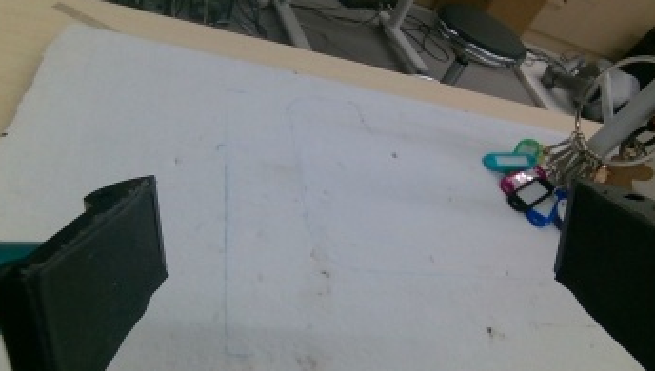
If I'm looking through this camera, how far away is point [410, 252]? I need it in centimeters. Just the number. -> 29.2
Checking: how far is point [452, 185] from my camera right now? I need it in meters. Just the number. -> 0.361
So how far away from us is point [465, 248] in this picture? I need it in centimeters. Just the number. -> 31.4
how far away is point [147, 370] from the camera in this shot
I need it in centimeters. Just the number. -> 18.7
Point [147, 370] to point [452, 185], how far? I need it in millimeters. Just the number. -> 270
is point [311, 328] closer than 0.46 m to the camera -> yes
